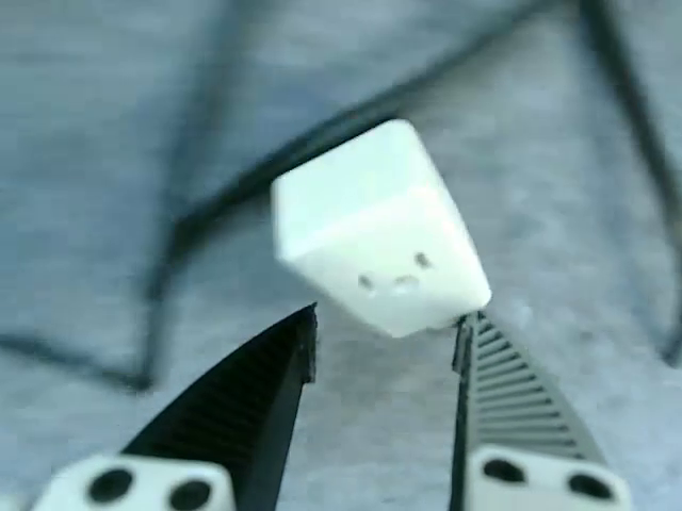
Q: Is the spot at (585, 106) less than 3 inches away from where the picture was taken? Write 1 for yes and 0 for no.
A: 0
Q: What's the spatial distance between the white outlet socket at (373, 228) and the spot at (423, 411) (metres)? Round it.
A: 0.09 metres.
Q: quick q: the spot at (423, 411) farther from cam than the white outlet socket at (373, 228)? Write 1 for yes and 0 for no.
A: 1
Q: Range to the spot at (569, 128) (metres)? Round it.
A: 0.11 metres.
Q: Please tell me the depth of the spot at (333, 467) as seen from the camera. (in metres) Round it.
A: 0.18 metres.
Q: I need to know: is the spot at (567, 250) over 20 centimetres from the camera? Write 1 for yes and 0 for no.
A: 0
